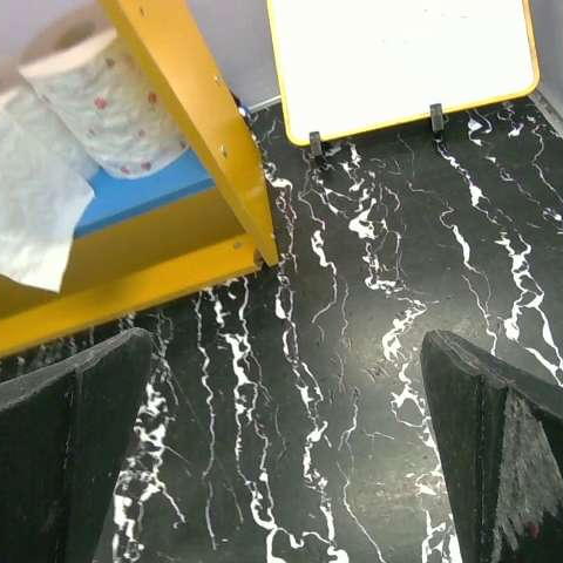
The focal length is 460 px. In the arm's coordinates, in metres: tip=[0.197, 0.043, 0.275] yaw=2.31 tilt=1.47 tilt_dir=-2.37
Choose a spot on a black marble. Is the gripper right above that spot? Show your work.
Black marble: pixel (284, 445)
Spot straight below the gripper: (404, 484)
Error right in the image ≈ -0.100 m
Error up in the image ≈ 0.040 m
Image right, in the arm's axes = (cos(yaw), sin(yaw)) = (cos(2.31), sin(2.31)) = (-0.674, 0.739)
Image up, in the arm's axes = (-sin(yaw), cos(yaw)) = (-0.739, -0.674)
Move = error right · image right + error up · image up = -0.100 · (-0.674, 0.739) + 0.040 · (-0.739, -0.674) = (0.038, -0.101) m
Goal = tip + move = (0.197, 0.043) + (0.038, -0.101) = (0.235, -0.058) m
Length of the move = √(0.038² + (-0.101)²) = 0.108 m
Lined up (within 0.02 m)? 0.108 ≥ 0.02, so no
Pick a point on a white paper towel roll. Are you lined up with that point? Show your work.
White paper towel roll: pixel (19, 199)
Spot straight below the gripper: (404, 484)
Error right in the image ≈ -0.279 m
Error up in the image ≈ 0.219 m
Image right, in the arm's axes = (cos(yaw), sin(yaw)) = (cos(2.31), sin(2.31)) = (-0.674, 0.739)
Image up, in the arm's axes = (-sin(yaw), cos(yaw)) = (-0.739, -0.674)
Move = error right · image right + error up · image up = -0.279 · (-0.674, 0.739) + 0.219 · (-0.739, -0.674) = (0.026, -0.354) m
Goal = tip + move = (0.197, 0.043) + (0.026, -0.354) = (0.223, -0.311) m
Length of the move = √(0.026² + (-0.354)²) = 0.355 m
Lined up (within 0.02 m)? 0.355 ≥ 0.02, so no
